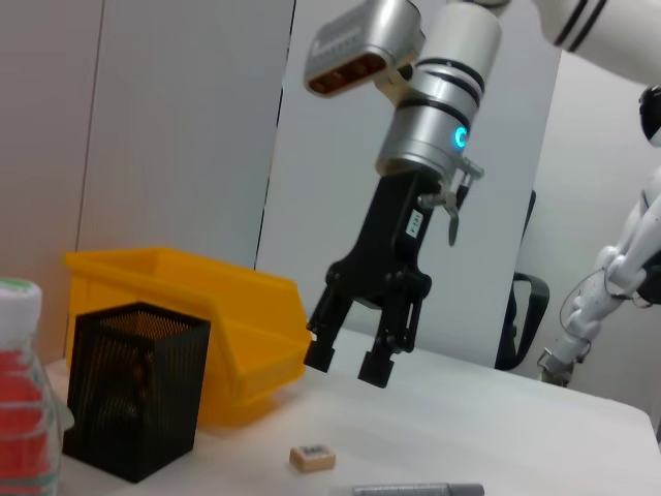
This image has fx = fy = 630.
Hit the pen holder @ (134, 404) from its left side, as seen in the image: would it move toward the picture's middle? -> yes
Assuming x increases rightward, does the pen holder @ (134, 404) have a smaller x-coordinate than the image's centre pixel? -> yes
